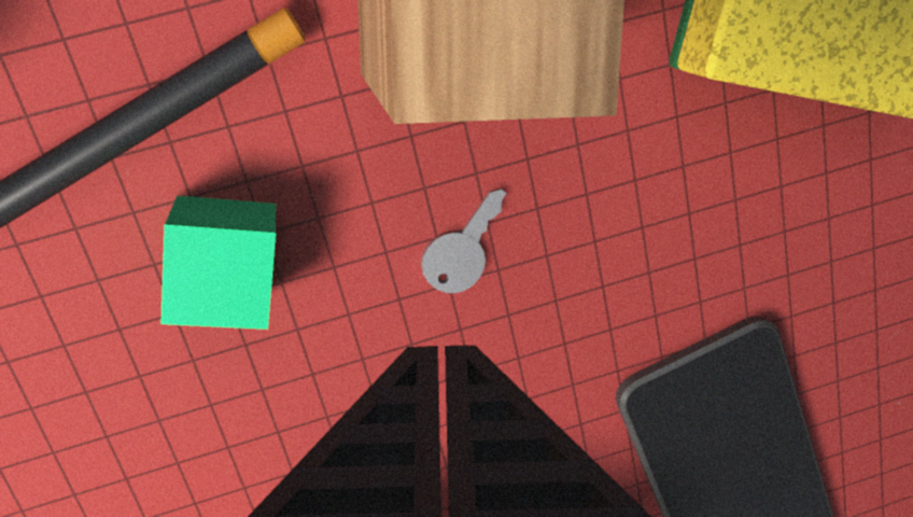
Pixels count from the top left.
how far to the marker from the fingertips

approx. 7 in

Please report the left/right offset of the spot at pixel <813, 431> from the gripper.

right: 6 in

Relative to my gripper, is the spot at pixel <534, 130> on the left or the right?

right

What distance along the pointing axis separates the jaws from the phone?

approx. 5 in

Need to know: does aligning with the block at <218, 263> require a leftward move of the jaws?

yep

What's the along-axis gap between the gripper tips and the key?

approx. 6 in

Which is closer to the gripper's jaws: the spot at pixel <814, 503>, or the sponge at <804, 49>?

the sponge at <804, 49>

